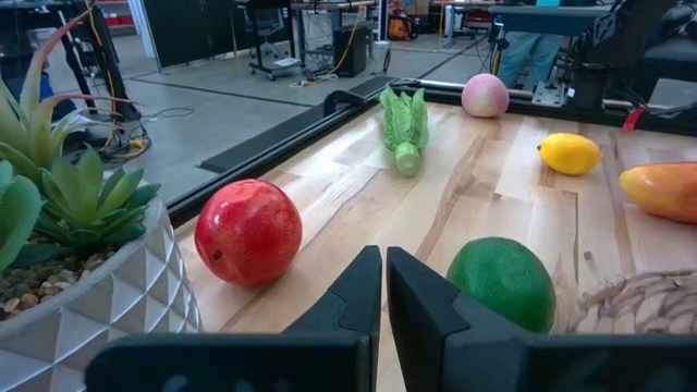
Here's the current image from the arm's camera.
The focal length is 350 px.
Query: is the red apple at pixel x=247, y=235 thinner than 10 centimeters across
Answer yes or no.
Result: Yes.
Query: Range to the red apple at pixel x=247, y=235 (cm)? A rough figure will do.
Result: 25 centimeters.
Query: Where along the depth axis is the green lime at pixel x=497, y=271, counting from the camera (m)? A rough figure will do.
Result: 0.21 meters.
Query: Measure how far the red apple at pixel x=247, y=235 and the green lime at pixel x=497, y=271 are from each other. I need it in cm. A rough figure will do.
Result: 17 centimeters.
